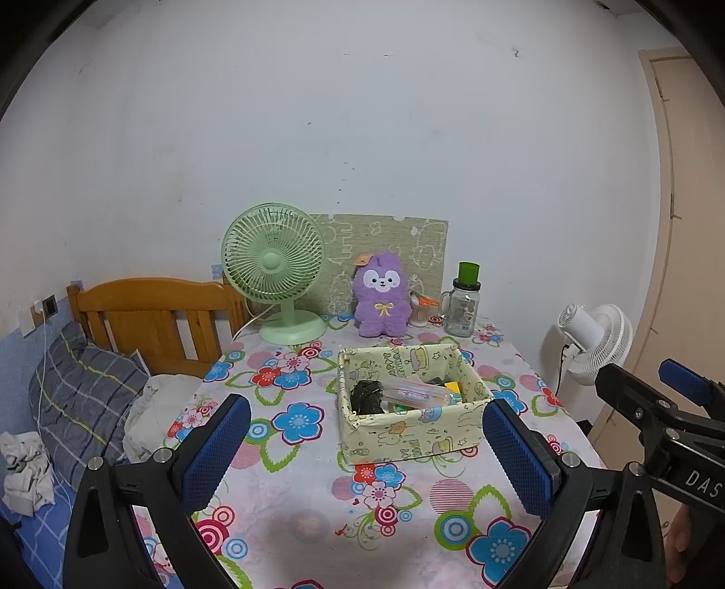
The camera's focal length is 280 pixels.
For this image, determine the depth of the counter @ (313, 512). Measure in m. Return JSON.
Answer: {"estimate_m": 0.268}
Estimate the distance that separates the green patterned board @ (385, 239) and the mint green desk fan @ (274, 267). Measure in m. Return JSON.
Answer: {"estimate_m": 0.341}
Which object lies further away from the lens, the green lid @ (469, 272) or the green patterned board @ (385, 239)? Return JSON.
Answer: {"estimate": "green patterned board"}
Calculate the distance from the green lid @ (469, 272) to the counter @ (313, 512). Measure in m. Return JSON.
Answer: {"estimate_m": 0.592}
